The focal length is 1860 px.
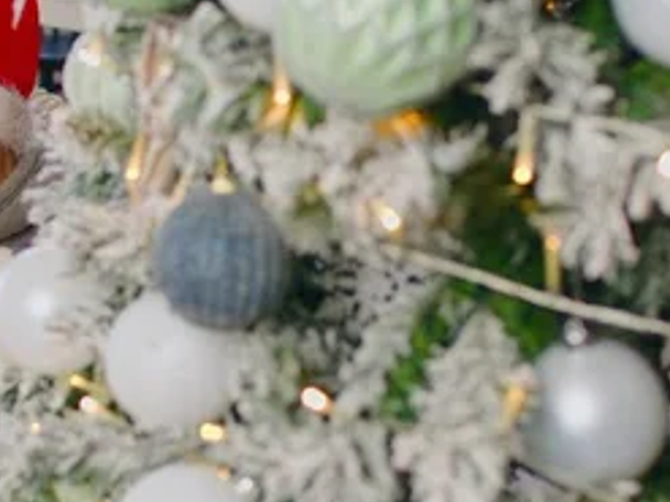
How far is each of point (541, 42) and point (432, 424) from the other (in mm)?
190

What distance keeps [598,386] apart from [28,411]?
0.38m

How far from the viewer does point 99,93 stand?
1.07m

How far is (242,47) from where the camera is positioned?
0.95 meters

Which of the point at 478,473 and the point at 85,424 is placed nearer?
the point at 478,473

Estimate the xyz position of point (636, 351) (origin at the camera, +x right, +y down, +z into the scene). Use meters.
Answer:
(0.15, 0.05, 0.94)

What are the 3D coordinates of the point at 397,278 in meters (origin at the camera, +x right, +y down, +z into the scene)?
(0.03, 0.01, 0.99)

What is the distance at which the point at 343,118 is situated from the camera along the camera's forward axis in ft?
2.96

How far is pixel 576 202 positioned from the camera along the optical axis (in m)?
0.88

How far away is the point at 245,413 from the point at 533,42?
0.25 meters

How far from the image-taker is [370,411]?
3.10 ft

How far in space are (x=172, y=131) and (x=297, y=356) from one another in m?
0.14

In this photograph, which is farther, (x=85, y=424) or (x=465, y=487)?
(x=85, y=424)

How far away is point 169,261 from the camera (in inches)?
37.0

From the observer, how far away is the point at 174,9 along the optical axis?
100cm

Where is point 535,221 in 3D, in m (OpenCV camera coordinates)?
(0.10, -0.01, 0.91)

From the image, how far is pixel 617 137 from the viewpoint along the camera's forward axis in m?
0.87

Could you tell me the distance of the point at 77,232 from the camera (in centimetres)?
105

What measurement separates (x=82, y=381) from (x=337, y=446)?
0.69 ft

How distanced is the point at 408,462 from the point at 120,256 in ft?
0.72
